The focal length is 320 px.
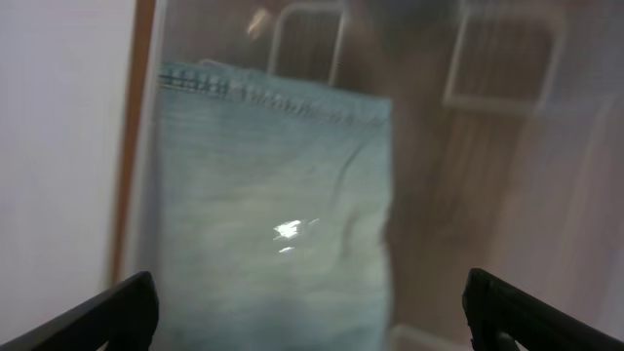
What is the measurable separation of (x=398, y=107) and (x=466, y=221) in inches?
4.56

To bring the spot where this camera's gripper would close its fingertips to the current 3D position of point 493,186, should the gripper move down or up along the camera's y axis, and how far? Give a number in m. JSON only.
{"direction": "up", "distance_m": 0.025}

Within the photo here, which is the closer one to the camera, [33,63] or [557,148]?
[557,148]

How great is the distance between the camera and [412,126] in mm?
283

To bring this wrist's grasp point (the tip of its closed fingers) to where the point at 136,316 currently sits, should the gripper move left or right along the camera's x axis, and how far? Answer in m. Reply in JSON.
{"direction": "left", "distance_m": 0.047}

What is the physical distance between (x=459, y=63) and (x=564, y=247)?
0.554 ft

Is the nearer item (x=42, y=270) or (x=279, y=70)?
(x=279, y=70)

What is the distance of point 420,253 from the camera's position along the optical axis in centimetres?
28.3

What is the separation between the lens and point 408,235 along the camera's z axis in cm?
28.7

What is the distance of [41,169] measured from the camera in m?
0.347

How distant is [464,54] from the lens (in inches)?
10.51

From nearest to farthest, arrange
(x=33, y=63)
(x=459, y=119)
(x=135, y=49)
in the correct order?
(x=459, y=119) → (x=33, y=63) → (x=135, y=49)

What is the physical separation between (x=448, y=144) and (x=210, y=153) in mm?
196

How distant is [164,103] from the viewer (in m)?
0.210

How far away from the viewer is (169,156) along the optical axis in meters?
0.214

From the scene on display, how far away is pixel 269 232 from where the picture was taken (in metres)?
0.234

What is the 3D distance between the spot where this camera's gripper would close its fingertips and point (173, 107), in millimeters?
168

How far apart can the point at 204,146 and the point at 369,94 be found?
15.9 centimetres

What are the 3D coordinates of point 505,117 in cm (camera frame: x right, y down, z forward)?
(15.7, -4.8, 25.7)

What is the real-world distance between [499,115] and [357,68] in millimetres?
130

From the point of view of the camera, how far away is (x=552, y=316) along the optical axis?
6.5 cm

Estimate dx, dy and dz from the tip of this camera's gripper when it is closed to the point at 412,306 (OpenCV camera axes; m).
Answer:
(0.092, 0.085, 0.192)

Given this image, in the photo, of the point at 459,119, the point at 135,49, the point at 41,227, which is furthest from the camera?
the point at 135,49

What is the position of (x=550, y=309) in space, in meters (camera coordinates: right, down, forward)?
(0.051, 0.029, 0.068)

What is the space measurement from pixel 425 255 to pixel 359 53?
7.76 inches

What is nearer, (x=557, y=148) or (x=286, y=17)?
(x=557, y=148)

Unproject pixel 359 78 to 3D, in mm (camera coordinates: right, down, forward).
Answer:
(44, -93, 300)
